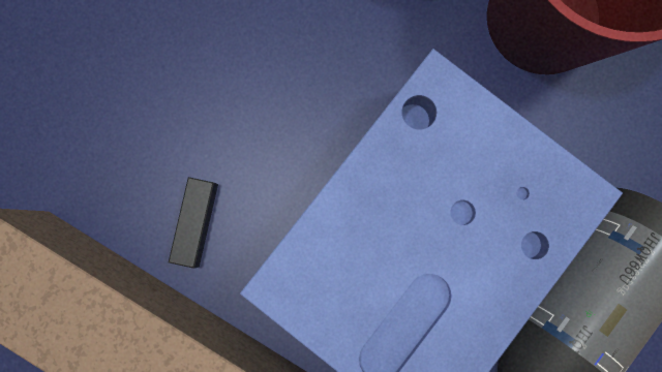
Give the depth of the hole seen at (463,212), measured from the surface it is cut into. 0.7 cm
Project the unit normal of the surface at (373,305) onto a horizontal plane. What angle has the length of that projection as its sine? 0 degrees
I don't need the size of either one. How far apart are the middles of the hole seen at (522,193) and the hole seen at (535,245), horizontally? 2.5 cm
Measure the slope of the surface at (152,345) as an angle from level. 0 degrees
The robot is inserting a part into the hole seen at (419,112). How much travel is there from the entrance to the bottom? 2.1 cm
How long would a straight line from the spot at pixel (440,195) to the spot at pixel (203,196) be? 13.8 cm
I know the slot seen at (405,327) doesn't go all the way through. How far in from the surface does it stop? 0.5 cm
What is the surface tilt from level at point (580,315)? 28 degrees
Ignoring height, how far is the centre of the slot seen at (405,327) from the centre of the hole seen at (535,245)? 7.1 cm
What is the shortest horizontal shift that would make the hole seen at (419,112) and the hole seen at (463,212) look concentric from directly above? 5.1 cm
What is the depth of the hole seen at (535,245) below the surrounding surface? 1.1 cm
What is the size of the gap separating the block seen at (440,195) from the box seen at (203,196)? 3.6 cm
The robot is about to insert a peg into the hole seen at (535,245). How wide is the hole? 1.3 cm
